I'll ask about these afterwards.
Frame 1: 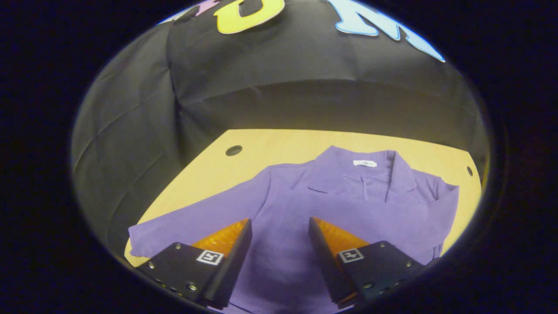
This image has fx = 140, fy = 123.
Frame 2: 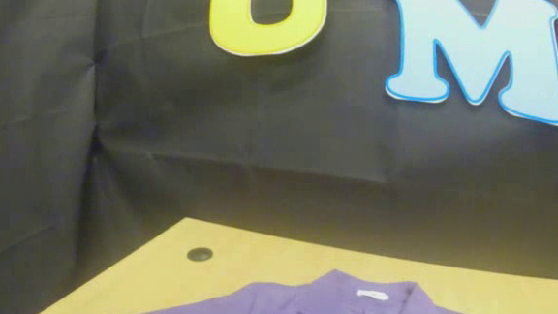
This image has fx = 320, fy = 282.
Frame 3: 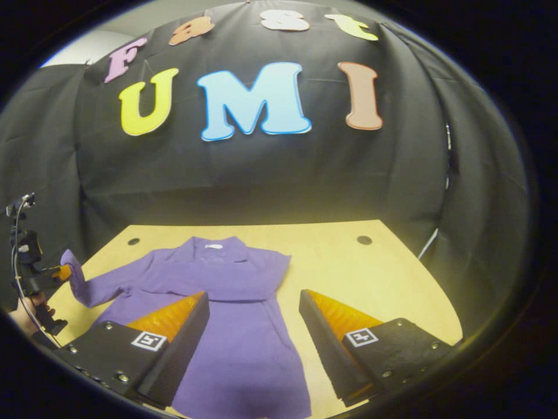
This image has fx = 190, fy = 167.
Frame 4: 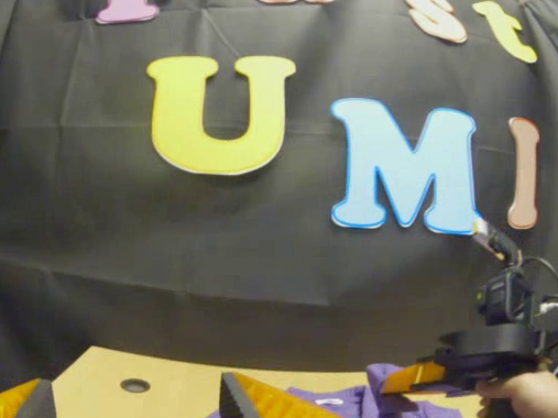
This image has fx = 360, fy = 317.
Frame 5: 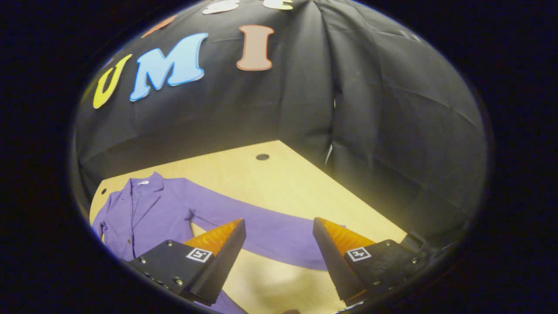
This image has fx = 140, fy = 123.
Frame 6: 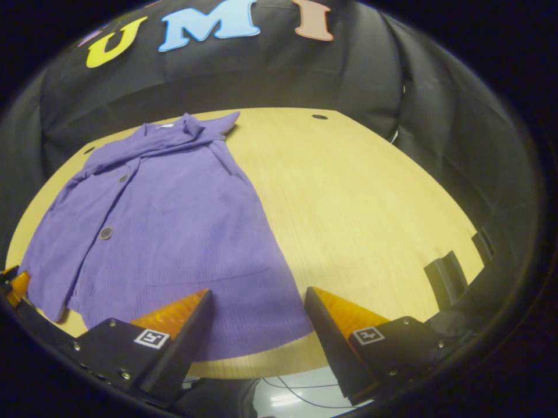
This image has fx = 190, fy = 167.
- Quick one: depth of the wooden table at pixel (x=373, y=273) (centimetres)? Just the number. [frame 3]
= 39.4
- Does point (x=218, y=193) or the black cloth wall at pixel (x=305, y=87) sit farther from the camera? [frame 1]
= black cloth wall at pixel (x=305, y=87)
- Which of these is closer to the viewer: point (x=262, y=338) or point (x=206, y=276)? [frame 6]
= point (x=262, y=338)
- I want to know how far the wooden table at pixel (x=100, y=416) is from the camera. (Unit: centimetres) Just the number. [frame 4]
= 42.7
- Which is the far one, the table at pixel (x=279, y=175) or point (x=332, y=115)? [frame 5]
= point (x=332, y=115)
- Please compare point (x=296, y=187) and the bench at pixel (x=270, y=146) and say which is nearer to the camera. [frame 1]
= point (x=296, y=187)
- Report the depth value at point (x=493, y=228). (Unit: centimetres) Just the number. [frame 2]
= 47.9
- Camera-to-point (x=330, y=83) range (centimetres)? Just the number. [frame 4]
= 84.8
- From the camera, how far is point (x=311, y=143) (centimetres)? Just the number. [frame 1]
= 36.1
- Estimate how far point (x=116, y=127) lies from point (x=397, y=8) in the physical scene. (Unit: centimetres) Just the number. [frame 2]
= 78.3
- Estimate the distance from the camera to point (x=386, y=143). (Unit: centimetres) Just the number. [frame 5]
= 42.1
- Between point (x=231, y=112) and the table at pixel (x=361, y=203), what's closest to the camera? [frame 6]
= table at pixel (x=361, y=203)
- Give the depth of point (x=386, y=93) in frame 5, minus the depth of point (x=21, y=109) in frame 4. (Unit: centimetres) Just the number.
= -43.3
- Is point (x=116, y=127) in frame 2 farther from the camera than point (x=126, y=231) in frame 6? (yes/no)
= yes
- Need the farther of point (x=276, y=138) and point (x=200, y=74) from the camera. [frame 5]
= point (x=276, y=138)
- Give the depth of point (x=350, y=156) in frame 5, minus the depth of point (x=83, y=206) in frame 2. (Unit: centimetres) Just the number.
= -26.1
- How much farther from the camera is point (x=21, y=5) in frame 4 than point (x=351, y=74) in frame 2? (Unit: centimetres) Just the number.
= 24.7
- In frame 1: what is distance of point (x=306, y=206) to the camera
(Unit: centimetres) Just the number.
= 20.8
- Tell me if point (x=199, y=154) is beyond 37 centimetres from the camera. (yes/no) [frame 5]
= yes
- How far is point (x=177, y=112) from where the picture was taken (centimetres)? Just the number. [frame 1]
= 55.4
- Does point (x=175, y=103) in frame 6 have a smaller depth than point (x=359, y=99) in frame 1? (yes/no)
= no
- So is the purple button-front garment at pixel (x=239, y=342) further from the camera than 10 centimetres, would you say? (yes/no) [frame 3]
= yes
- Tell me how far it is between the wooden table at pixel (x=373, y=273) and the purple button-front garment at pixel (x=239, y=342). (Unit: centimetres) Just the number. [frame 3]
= 34.4
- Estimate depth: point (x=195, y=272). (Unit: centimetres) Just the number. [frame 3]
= 41.7
